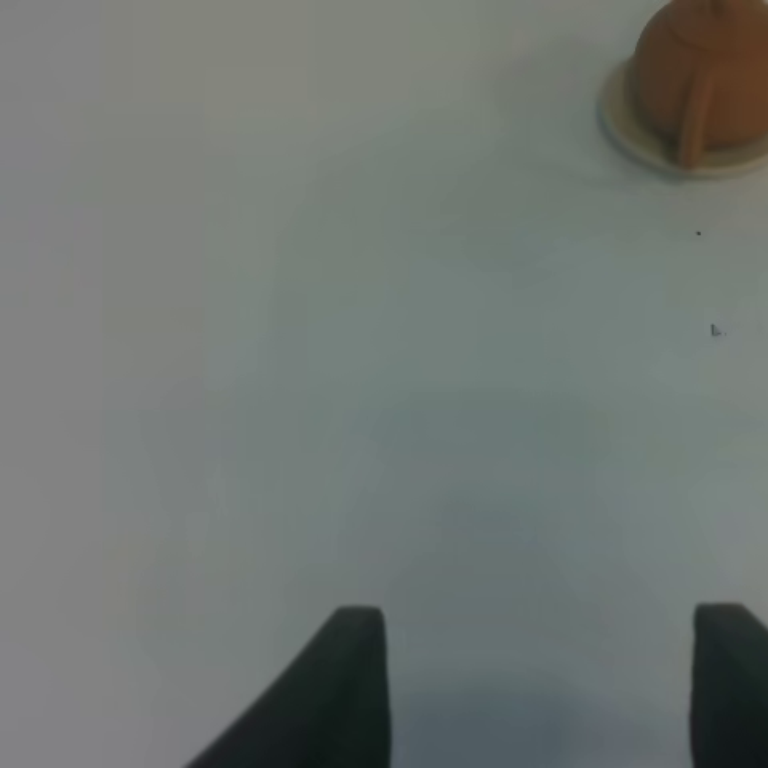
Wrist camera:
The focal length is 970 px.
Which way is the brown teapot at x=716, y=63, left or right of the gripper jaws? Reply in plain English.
With respect to the fingers, the brown teapot at x=716, y=63 is located on the right.

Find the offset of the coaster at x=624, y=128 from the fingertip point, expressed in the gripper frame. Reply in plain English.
My fingers reach the coaster at x=624, y=128 once I move 54 mm right, 2 mm up and 421 mm forward.

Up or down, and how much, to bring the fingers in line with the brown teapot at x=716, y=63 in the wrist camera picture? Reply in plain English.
In the eye-in-hand camera, the up/down gap between the gripper's aim and the brown teapot at x=716, y=63 is 37 mm up.

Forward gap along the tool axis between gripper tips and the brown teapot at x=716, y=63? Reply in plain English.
The along-axis distance from the fingertips to the brown teapot at x=716, y=63 works out to 383 mm.

